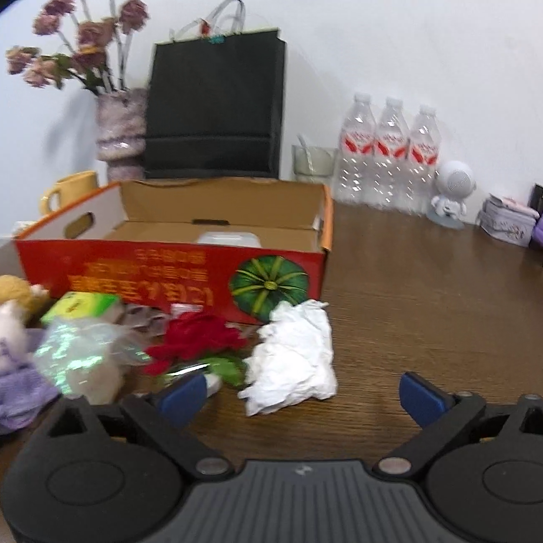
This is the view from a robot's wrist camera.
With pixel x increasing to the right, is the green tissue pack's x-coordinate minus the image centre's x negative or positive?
Negative.
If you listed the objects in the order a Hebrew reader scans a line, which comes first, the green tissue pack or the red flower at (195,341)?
The red flower.
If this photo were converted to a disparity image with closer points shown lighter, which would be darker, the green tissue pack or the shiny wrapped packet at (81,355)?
The green tissue pack.
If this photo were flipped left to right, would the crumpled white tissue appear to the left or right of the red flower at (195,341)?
Left.
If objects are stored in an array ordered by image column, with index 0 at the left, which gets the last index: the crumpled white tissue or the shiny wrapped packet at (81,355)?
The crumpled white tissue.
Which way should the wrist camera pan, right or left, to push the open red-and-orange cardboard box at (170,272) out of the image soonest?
Right.
